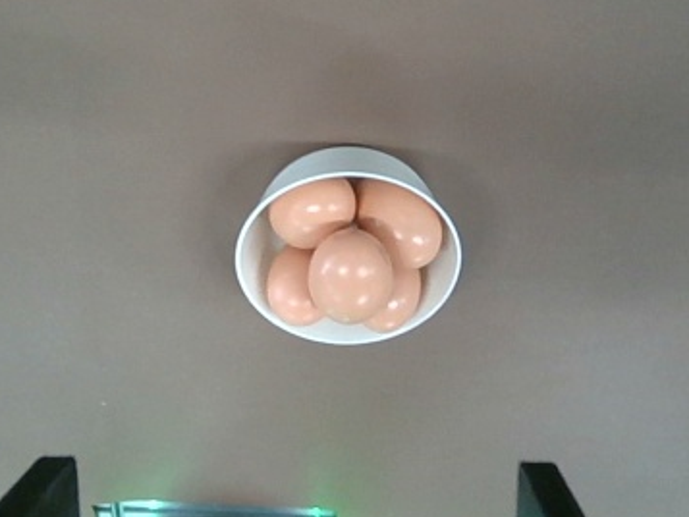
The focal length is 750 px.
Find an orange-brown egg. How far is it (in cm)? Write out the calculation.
Location: (394, 213)
Endpoints: (379, 238), (419, 198)
Size in the image = sqrt((419 - 379)^2 + (238 - 198)^2) = 57 px
True size ≈ 2.8 cm
Depth = focal length * true size / size in the image = 750 * 2.8 / 57 = 36.8 cm
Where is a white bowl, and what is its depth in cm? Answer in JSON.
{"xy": [352, 163], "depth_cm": 37.3}
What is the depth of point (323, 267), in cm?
36.4
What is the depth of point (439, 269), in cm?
40.7
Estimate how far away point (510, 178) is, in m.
0.417
